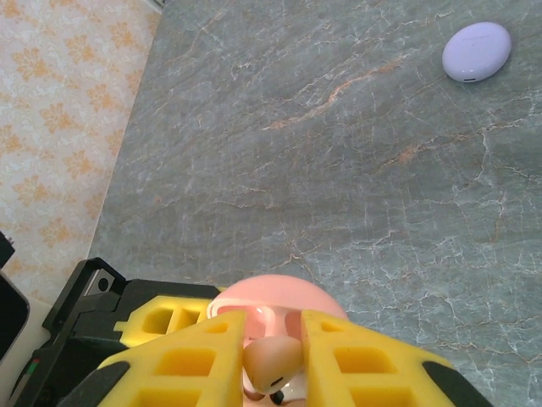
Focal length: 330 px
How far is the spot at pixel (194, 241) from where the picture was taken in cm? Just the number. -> 44.8
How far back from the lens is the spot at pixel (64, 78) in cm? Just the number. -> 62.2
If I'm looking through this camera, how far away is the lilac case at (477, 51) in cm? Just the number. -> 26.9
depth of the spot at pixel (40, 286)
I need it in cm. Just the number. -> 63.8
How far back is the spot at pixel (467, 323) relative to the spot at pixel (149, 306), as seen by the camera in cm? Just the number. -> 11.8
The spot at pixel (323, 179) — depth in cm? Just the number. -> 35.0
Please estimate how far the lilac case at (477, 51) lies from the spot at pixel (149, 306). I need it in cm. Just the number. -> 30.5
